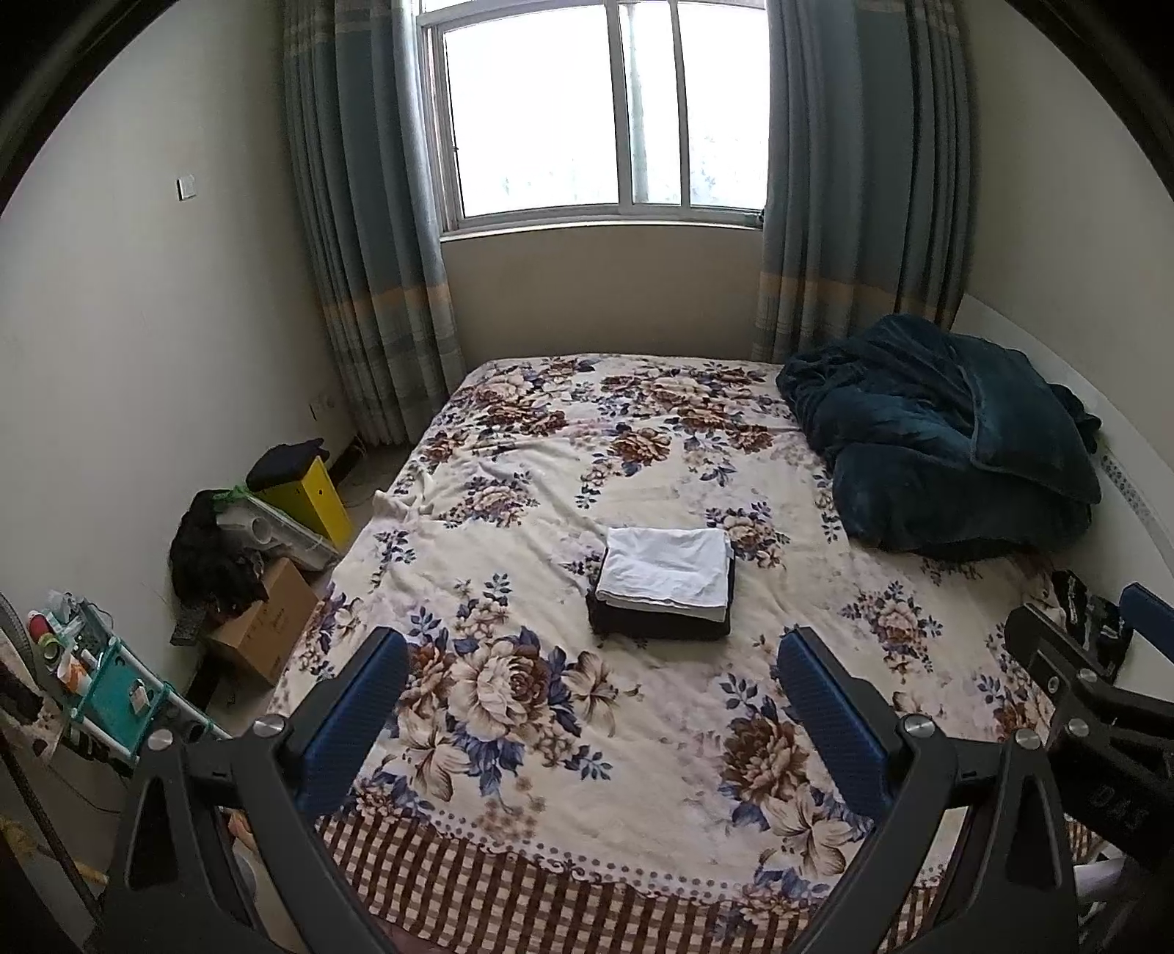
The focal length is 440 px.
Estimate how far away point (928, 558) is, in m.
0.819
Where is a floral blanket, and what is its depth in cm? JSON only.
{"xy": [556, 789], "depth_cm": 54.6}
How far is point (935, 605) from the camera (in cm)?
72.6
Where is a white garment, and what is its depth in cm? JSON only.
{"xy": [666, 571], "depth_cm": 75.2}
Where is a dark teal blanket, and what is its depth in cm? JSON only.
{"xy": [952, 452], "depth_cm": 74.1}
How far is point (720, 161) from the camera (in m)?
1.346
